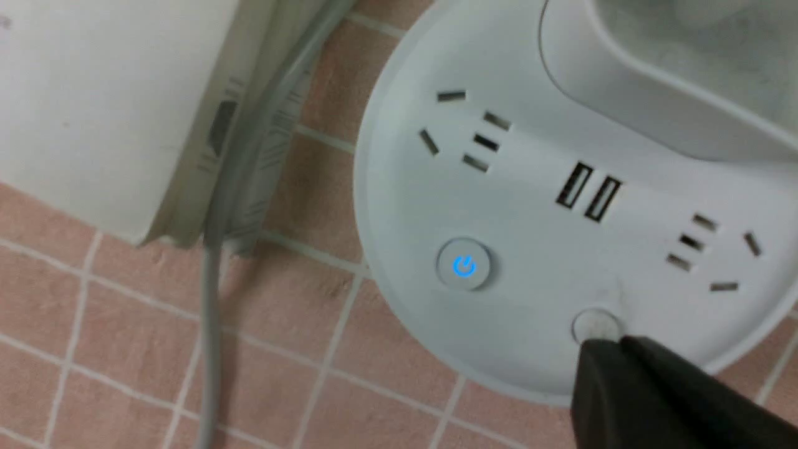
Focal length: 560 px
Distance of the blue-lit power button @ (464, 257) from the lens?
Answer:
6 in.
